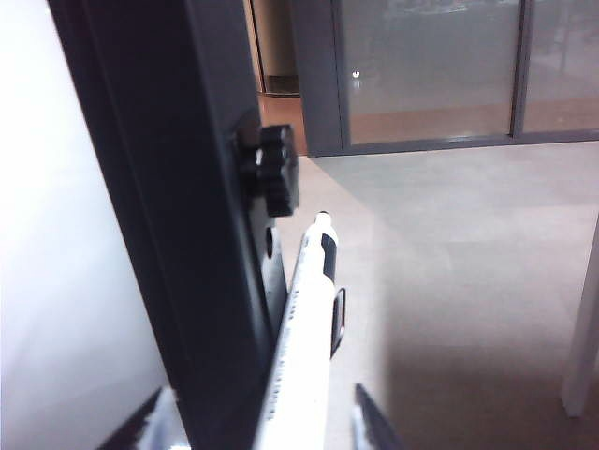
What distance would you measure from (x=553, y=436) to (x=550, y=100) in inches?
93.62

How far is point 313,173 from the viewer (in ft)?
9.567

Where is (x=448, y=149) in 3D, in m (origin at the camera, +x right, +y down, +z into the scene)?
(1.002, -0.517, 2.974)

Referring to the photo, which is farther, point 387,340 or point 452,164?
point 452,164

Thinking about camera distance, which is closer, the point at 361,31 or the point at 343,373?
the point at 343,373

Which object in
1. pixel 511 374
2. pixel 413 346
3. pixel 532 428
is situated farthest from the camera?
pixel 413 346

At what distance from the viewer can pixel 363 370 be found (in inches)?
50.14

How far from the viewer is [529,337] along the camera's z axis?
1.328m

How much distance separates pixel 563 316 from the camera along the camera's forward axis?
4.573 feet

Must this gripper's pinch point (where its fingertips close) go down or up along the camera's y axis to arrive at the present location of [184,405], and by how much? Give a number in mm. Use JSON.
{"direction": "down", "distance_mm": 21}

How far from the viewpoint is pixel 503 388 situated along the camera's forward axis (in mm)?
1164

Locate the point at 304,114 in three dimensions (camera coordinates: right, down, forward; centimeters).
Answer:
(-0.2, -77.0, 301.3)

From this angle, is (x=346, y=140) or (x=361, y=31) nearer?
(x=361, y=31)

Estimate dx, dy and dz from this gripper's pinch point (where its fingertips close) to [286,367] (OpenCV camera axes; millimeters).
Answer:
(4, -1, 11)

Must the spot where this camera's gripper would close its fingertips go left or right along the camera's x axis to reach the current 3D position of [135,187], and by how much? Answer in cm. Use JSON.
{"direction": "left", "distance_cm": 3.1}

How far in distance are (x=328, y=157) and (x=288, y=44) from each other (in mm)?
854

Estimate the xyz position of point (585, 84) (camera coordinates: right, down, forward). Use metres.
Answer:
(1.766, -0.874, 2.685)

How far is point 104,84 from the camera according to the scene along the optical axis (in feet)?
0.291

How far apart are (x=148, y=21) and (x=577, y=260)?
193.0 cm

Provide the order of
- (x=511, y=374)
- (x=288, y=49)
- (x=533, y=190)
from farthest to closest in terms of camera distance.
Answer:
1. (x=288, y=49)
2. (x=533, y=190)
3. (x=511, y=374)

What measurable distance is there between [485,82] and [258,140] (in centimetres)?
301.8

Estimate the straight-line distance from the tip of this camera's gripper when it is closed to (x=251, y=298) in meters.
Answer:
0.022

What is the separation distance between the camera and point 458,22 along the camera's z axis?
2.601 metres

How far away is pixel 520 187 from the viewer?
2346 millimetres

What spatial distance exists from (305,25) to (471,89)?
114.5cm

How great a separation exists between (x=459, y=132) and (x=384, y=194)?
2.920ft

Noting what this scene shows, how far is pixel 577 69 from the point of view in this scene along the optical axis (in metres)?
2.647
